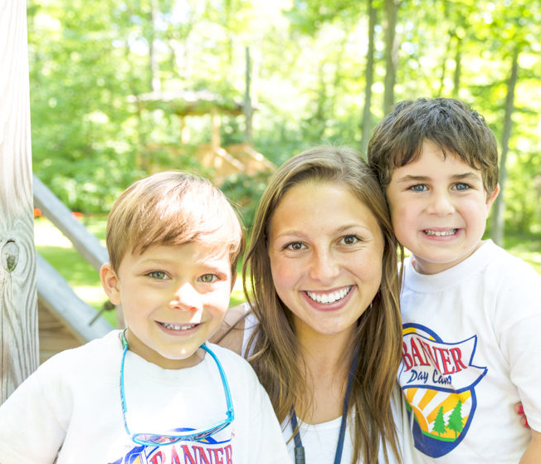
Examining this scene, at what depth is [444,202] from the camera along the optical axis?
1859mm

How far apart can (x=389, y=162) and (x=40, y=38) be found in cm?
1297

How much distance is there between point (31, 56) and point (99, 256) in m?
12.0

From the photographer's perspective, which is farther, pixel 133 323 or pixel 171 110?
pixel 171 110

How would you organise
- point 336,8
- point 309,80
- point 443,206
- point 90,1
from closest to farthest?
1. point 443,206
2. point 336,8
3. point 90,1
4. point 309,80

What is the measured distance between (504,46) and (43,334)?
351 inches

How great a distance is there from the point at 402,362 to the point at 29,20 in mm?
13292

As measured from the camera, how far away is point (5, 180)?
4.79 ft

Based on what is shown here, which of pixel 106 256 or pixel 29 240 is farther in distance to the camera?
pixel 106 256

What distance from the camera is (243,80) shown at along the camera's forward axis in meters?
27.8

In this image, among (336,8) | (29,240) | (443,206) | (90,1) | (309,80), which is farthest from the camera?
(309,80)

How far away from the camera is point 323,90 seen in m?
20.0

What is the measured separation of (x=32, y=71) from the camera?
11.8 m

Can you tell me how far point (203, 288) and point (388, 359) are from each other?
75 cm

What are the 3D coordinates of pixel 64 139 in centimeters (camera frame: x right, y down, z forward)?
(-395, -178, 1108)

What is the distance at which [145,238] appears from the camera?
4.99 feet

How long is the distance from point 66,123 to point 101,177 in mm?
1326

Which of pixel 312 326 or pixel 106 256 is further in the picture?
pixel 106 256

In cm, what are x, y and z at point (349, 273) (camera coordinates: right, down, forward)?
(26, 14, 188)

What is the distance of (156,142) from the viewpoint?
38.7ft

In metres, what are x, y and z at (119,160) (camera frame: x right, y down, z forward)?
(-2.90, -1.37, 11.11)

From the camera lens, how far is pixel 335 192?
1.92 meters

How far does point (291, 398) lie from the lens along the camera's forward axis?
193cm
